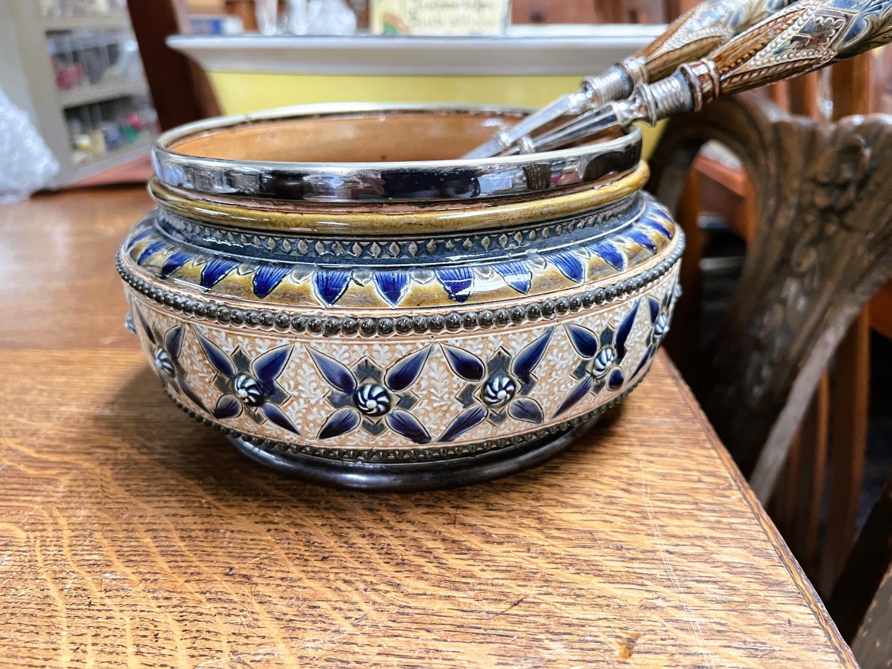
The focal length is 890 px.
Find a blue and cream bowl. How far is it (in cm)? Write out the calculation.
Pixel: (398, 289)
Endpoints: (121, 276), (670, 302)
Size in pixels = √((670 - 121)² + (302 - 276)²) = 550 px
Real size ≈ 23.7 cm
Distance from the camera = focal length × real size / size in pixels = 890 × 23.7 / 550 = 38.4 cm
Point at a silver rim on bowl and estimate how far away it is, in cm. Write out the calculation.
Pixel: (390, 171)
Endpoints: (155, 164), (637, 164)
Size in pixels = 637 - 155 = 482 px
Real size ≈ 20.1 cm
Distance from the camera = focal length × real size / size in pixels = 890 × 20.1 / 482 = 37.1 cm
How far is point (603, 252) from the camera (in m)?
0.399
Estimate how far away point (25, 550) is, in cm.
40.6
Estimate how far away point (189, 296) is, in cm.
38.5
